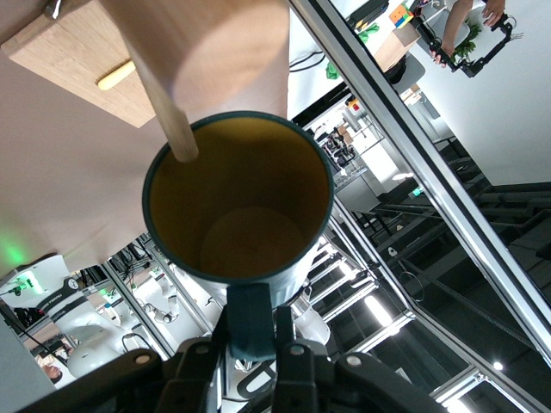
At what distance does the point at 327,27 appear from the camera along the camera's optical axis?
1.655 ft

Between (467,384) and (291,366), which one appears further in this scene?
(467,384)

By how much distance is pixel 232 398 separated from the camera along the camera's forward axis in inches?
39.31

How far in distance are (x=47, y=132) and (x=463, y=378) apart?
1.277 meters

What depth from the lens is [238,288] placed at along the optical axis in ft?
0.411

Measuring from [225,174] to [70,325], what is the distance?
111.3cm

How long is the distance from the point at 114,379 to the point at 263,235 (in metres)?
0.116

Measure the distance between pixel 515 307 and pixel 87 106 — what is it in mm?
766

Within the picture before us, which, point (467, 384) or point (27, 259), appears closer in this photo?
point (27, 259)

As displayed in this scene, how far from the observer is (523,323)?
0.557 meters

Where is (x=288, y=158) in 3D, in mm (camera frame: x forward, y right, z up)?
(159, 5, 25)

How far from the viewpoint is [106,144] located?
2.209ft

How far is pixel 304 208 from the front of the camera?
0.179m

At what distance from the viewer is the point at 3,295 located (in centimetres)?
101.0

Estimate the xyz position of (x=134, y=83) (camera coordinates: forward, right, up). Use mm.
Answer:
(534, -231, 203)

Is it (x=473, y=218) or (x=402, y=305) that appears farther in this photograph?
(x=402, y=305)

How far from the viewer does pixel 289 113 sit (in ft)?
4.994
